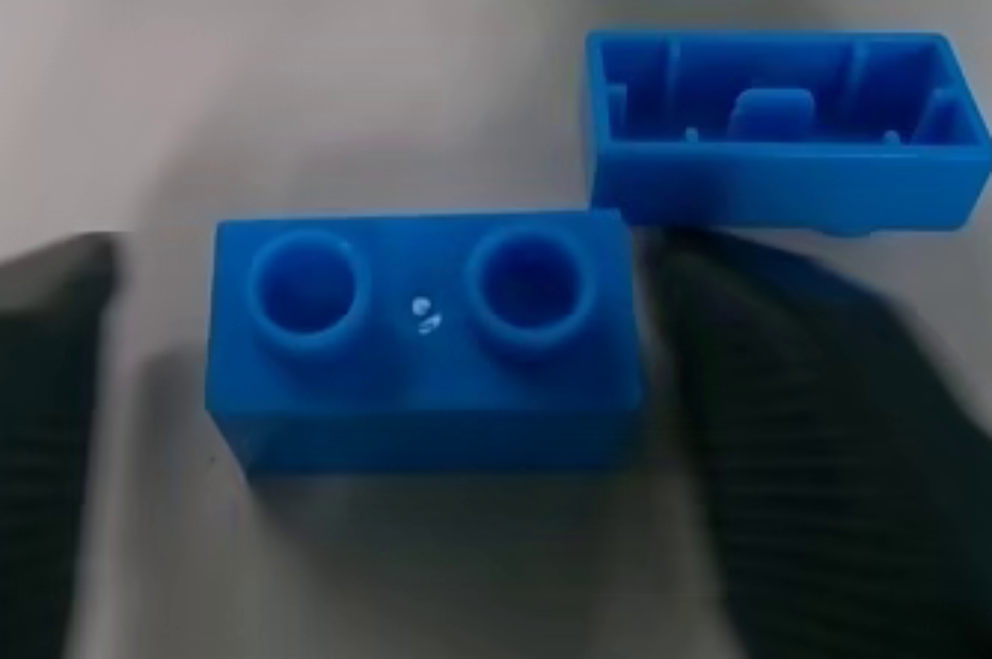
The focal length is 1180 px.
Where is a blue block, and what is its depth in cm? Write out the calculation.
Position in the image: (461, 342)
Opposite edges: (208, 346), (636, 340)
Apparent span = sqrt((636 - 208)**2 + (346 - 340)**2) = 428 px
Physical span ~ 3.1 cm
Distance from the camera = focal length * physical span / apparent span = 1180 * 3.1 / 428 = 8.5 cm
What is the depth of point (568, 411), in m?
0.082
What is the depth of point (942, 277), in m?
0.100
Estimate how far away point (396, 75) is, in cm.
12.0
